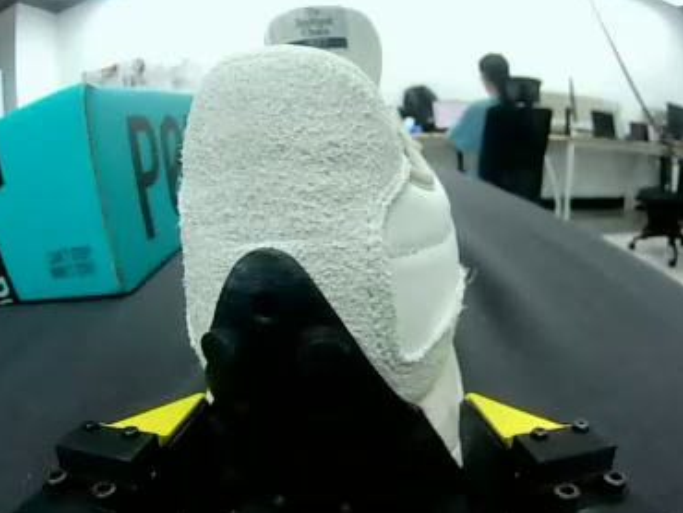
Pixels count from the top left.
Q: Out of point column 541, row 76 and point column 89, row 362, which is closer in? Format: JSON
A: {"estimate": "point column 89, row 362"}
Q: Point column 429, row 13 closer than 81 in to the lens? Format: JSON
A: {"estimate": false}
Q: Estimate how far point column 89, row 362 lies from point column 541, row 76 in the physical scene. Report lengths in inches. Format: JSON
A: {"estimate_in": 144.4}
Q: depth of point column 479, row 17
Report lengths in inches. Format: JSON
A: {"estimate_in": 105.8}
Q: Please verify whether the lens is less than 7 in from point column 43, row 309. Format: JSON
A: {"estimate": false}
